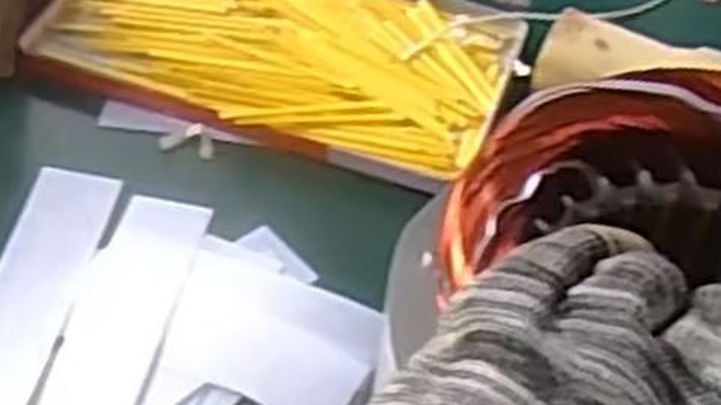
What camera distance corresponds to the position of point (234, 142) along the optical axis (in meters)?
0.480

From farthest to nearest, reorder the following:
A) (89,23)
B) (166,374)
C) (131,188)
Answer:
(89,23) > (131,188) > (166,374)

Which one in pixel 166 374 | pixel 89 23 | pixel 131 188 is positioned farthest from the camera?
pixel 89 23

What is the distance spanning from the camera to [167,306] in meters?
0.420

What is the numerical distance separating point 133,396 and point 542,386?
215 millimetres

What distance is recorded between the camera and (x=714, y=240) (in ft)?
1.062

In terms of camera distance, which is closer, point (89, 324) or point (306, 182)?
point (89, 324)

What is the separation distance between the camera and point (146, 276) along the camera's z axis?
1.406 feet

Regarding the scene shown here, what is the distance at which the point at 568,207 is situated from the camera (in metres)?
0.310

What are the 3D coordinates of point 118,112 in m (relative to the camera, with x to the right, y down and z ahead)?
(-0.099, -0.037, 0.485)

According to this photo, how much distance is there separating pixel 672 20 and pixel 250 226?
244 millimetres

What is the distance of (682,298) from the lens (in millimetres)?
231

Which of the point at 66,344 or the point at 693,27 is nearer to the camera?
the point at 66,344

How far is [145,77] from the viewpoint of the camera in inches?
19.59

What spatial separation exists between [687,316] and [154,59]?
1.068 ft

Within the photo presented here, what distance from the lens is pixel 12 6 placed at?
1.663ft

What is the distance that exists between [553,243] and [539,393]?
1.68 inches

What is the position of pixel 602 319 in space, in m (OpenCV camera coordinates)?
(0.045, 0.022, 0.220)

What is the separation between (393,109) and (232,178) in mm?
76

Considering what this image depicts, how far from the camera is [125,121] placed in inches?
19.01

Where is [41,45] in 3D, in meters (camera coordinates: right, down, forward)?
(-0.137, -0.068, 0.509)

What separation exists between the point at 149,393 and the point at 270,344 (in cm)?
4.6

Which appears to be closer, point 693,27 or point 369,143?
point 369,143
